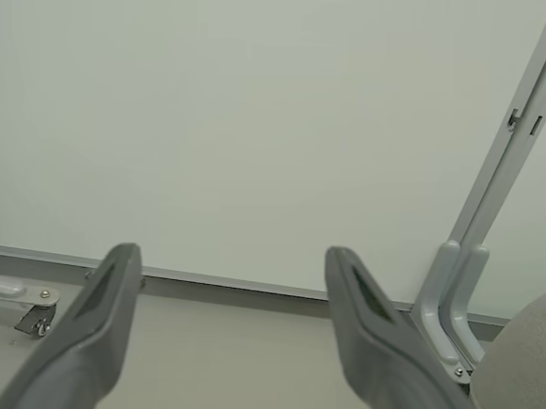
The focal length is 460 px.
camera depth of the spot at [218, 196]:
32 inches
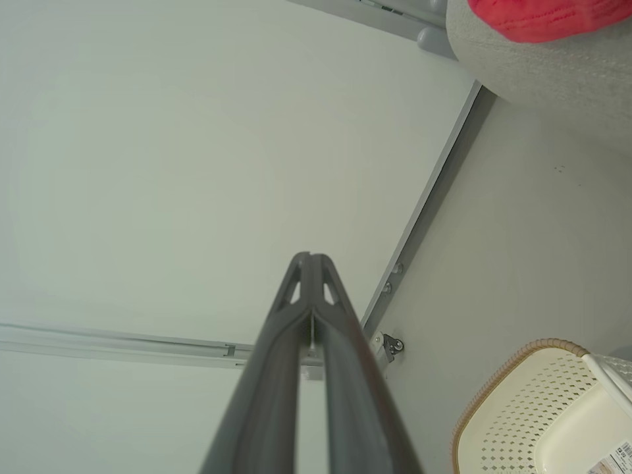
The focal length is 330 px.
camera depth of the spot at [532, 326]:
22 inches
